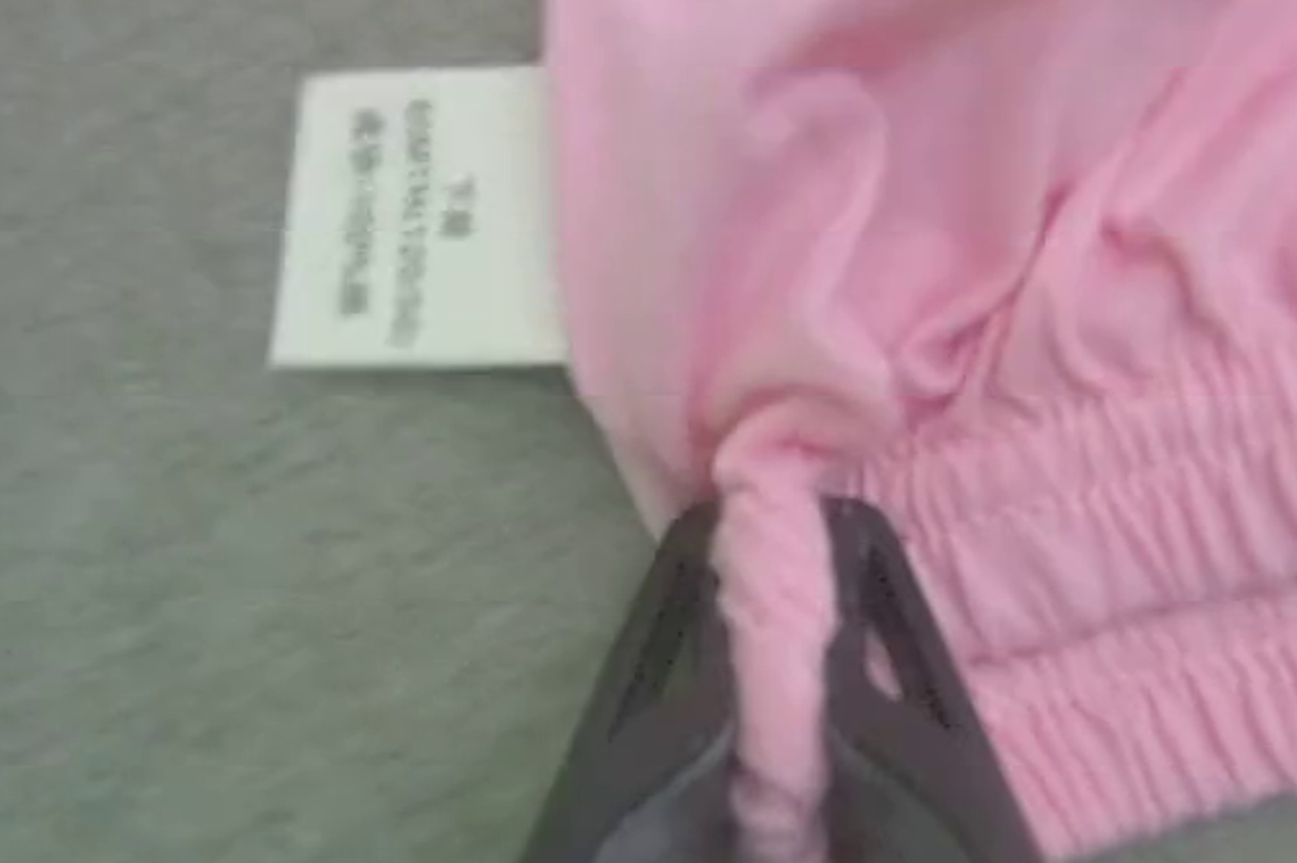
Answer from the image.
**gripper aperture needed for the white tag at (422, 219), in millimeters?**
22 mm.

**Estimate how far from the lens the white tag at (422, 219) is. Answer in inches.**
4.1 in.

